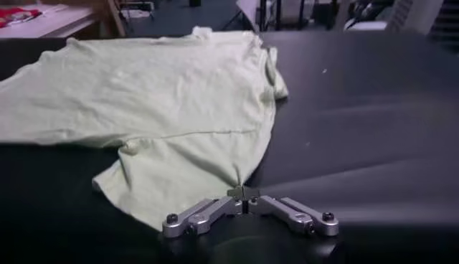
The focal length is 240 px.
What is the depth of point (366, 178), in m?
0.260
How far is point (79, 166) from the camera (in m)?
0.298
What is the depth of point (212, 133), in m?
0.326
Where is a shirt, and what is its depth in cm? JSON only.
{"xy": [166, 101], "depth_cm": 39.5}
